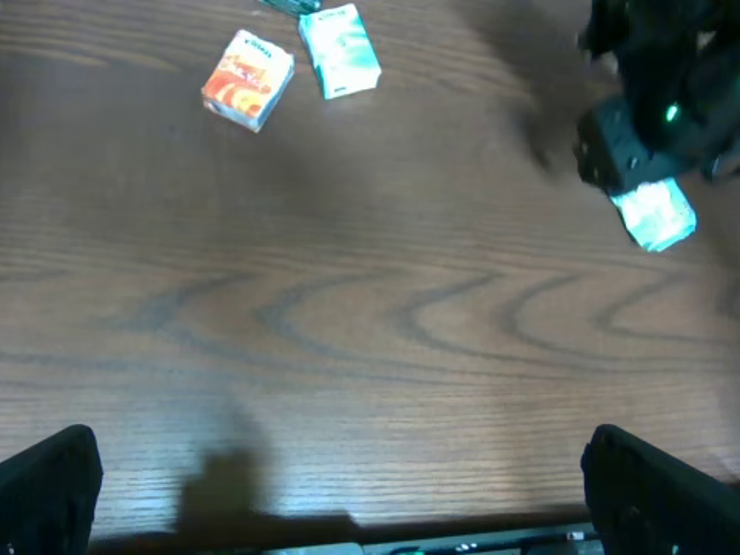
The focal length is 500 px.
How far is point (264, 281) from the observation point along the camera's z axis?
1.337 feet

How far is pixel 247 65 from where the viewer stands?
41.3 centimetres

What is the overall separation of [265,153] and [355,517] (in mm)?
308

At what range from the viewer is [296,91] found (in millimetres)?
449

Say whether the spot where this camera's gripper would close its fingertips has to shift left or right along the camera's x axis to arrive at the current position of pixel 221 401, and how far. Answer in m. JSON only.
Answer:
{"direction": "left", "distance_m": 0.108}

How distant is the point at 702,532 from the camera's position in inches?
2.58

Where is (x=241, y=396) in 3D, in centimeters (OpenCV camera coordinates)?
(-10.1, 9.3, 38.5)

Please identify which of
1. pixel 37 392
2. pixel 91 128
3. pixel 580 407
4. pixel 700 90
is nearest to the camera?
pixel 700 90

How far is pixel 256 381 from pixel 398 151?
240mm

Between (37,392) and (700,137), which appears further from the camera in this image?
(37,392)

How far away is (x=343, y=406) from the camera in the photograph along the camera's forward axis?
1.322ft

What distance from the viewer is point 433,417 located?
42.0 cm

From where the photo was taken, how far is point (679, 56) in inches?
11.86

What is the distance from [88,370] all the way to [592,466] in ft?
1.21

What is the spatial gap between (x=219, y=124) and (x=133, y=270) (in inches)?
5.73

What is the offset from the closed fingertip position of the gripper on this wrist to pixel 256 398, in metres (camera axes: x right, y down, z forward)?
(-0.082, 0.061, 0.293)

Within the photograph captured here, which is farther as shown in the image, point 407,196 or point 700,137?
point 407,196

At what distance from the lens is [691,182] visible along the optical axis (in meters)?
0.54

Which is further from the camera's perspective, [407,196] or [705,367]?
[705,367]

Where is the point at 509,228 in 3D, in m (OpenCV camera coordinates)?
(0.128, -0.045, 0.475)

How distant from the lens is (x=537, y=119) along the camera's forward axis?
508 mm

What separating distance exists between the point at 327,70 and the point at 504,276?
0.790 ft

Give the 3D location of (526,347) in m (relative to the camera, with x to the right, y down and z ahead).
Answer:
(0.138, 0.062, 0.454)

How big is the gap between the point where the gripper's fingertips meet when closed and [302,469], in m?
0.32

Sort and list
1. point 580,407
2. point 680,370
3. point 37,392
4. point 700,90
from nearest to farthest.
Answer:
point 700,90 < point 37,392 < point 580,407 < point 680,370

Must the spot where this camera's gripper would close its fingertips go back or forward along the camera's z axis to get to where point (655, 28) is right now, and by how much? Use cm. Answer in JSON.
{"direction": "forward", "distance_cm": 19.6}

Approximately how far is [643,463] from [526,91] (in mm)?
497
